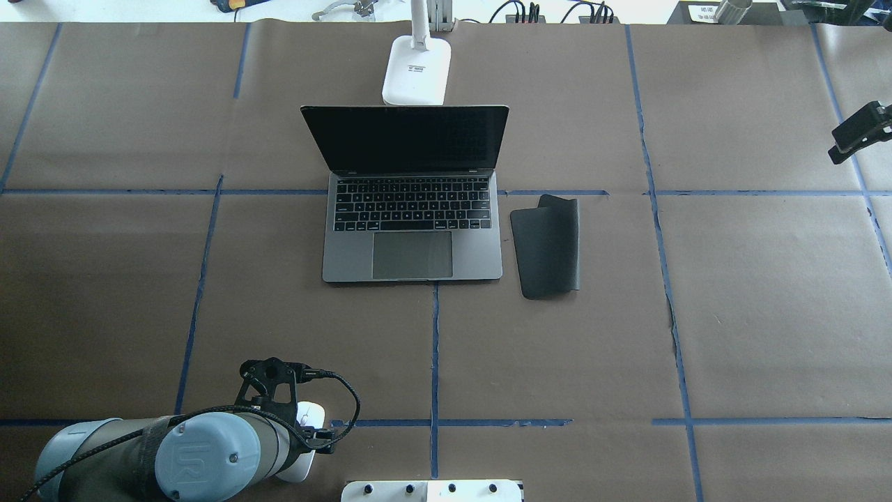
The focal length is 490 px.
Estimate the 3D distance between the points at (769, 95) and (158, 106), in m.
1.217
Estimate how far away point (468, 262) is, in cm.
83.9
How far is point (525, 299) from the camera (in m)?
0.828
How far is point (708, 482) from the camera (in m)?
0.732
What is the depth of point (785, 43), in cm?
102.3
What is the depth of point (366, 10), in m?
1.167
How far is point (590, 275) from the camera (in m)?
0.847
